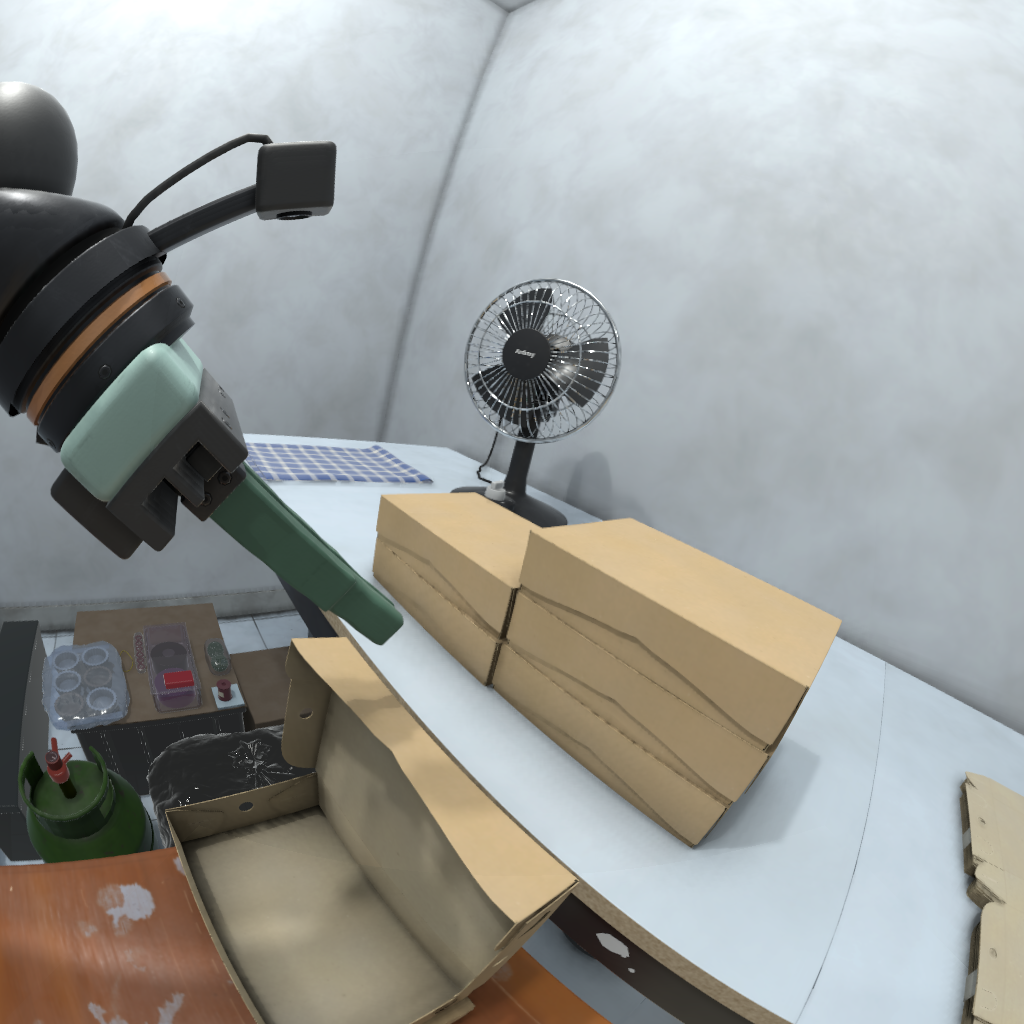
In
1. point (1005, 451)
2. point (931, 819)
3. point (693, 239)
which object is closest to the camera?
point (931, 819)

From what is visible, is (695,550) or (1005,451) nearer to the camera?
(695,550)

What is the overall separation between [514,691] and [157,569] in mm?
1454

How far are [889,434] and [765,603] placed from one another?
55.2 cm

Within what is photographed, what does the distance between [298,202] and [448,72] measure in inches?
72.78

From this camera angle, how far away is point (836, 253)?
1.880 feet

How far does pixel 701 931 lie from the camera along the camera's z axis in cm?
15.3

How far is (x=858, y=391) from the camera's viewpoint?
58.2 centimetres

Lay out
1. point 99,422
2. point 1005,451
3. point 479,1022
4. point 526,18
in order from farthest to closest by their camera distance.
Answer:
1. point 526,18
2. point 1005,451
3. point 479,1022
4. point 99,422

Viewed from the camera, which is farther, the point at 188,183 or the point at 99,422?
the point at 188,183

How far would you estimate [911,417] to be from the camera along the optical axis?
519 mm

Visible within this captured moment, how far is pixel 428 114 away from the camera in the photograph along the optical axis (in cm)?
119.2

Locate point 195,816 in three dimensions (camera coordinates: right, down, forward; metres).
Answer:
(-0.212, 0.204, 0.212)

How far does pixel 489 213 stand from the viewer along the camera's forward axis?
119.7 cm

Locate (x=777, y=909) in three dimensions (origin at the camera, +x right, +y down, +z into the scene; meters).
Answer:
(0.150, 0.225, 0.162)

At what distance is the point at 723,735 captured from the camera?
202 millimetres

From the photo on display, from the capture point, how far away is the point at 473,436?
1.250m

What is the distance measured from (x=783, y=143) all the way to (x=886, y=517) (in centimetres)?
73.5

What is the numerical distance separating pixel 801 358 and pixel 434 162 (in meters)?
1.402

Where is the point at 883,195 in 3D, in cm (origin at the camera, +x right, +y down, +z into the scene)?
(64.6, -55.0, 48.3)

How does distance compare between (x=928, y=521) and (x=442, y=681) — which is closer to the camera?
(x=442, y=681)

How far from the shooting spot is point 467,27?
1.069 m

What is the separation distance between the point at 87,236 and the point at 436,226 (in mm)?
1621
